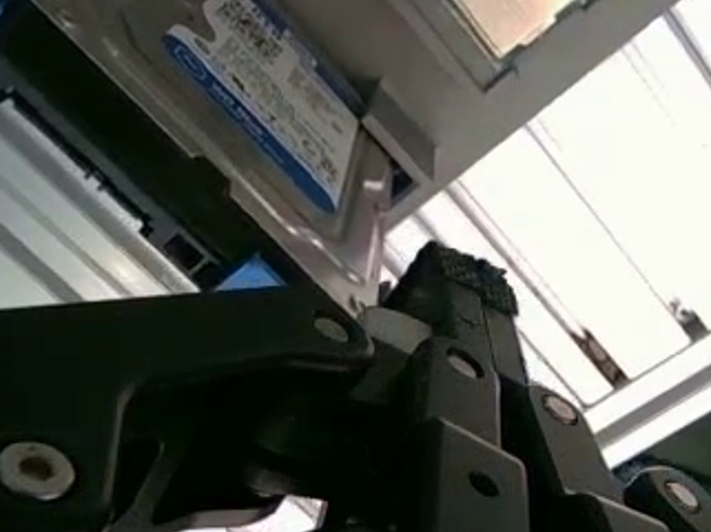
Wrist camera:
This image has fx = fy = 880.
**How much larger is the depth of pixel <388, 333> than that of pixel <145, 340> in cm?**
~3.6 centimetres

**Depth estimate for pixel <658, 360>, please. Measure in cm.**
~37.8 centimetres

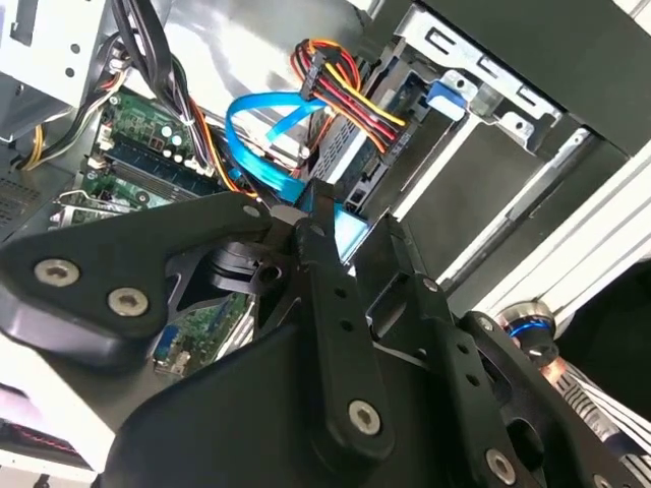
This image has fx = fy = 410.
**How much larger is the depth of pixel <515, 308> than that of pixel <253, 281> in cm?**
~36.3 centimetres

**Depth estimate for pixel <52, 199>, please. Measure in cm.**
~31.8 centimetres

